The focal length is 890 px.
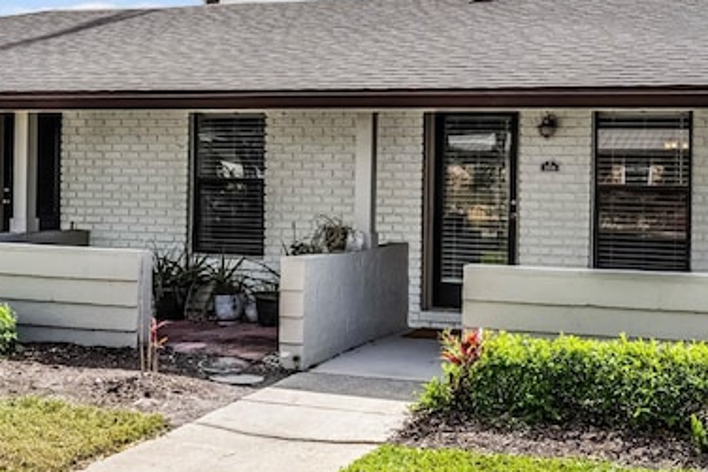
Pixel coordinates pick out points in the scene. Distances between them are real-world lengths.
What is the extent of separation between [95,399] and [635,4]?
23.0ft

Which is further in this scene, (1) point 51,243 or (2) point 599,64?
(1) point 51,243

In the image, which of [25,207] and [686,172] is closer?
[686,172]

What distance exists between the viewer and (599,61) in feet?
25.8

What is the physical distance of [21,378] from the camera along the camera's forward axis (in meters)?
6.84

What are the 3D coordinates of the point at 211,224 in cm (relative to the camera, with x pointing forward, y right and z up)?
(1028, -160, 13)

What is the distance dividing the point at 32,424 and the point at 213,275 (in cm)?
430

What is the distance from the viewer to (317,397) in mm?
6458

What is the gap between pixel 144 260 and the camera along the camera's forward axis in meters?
7.82

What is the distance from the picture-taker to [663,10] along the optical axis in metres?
9.29

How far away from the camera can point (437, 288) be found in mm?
9569

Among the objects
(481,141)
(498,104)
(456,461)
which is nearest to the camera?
(456,461)

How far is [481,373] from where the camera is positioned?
5.69 meters

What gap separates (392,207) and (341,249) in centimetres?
94

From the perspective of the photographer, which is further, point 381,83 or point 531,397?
point 381,83

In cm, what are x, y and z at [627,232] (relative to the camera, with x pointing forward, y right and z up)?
(869, 274, 4)

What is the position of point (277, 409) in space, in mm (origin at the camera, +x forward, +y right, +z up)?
(6173, -511, -1177)

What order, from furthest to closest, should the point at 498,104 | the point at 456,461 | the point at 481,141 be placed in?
the point at 481,141 → the point at 498,104 → the point at 456,461

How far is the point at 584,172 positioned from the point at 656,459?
4.35 m

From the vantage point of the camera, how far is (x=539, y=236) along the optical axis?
8.92 m

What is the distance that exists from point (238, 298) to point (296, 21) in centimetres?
353

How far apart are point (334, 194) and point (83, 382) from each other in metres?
3.79

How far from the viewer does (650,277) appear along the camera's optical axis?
6.60m
